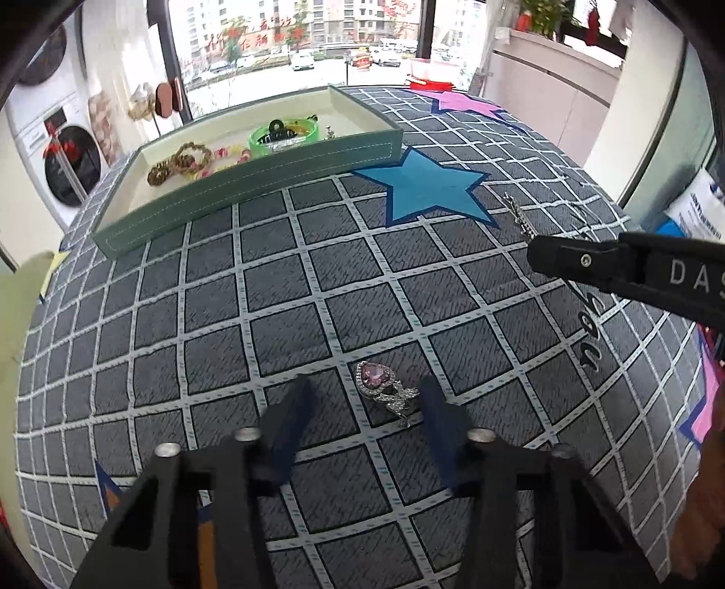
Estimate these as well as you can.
A string stretched from pixel (182,434) to pixel (424,108) would measure 46.3cm.
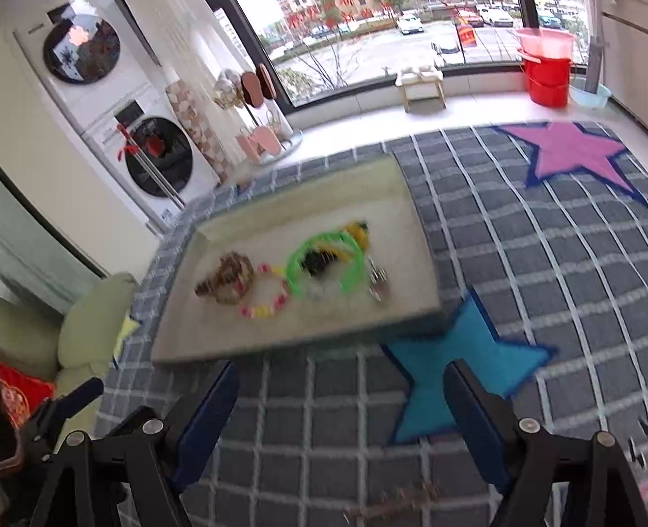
A string stretched from pixel (242,424) to pixel (308,392) would measure 6.7cm.
